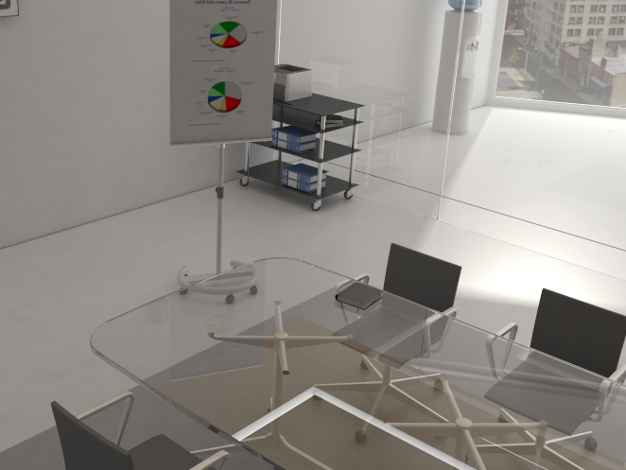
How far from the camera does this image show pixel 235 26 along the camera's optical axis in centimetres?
500

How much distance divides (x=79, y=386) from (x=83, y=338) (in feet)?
1.71

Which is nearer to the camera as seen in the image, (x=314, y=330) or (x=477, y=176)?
(x=314, y=330)

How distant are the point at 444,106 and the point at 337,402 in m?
4.06

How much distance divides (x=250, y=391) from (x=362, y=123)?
4.45 m

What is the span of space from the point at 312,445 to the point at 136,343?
3.17ft

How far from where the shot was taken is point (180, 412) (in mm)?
4302

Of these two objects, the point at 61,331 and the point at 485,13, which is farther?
the point at 485,13

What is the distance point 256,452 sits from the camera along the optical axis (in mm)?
2884

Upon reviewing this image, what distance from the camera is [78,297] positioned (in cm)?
542

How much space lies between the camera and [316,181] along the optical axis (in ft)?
23.7

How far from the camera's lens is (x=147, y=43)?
654 centimetres

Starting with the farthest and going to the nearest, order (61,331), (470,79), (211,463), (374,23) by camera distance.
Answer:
1. (374,23)
2. (470,79)
3. (61,331)
4. (211,463)

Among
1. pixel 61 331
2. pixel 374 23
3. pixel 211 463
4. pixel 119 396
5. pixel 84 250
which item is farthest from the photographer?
pixel 374 23

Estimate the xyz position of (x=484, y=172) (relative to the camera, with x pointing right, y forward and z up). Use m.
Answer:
(1.36, 6.69, 0.50)

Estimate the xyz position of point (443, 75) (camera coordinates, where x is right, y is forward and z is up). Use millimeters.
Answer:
(1039, 6698, 1279)

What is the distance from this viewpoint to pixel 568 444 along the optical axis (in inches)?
120

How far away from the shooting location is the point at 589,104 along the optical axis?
6004 millimetres

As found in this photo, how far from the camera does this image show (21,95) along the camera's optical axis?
229 inches

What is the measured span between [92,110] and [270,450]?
4.11m

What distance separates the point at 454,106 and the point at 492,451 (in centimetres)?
417

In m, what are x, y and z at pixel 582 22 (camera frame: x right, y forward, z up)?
(1.89, 5.88, 1.49)
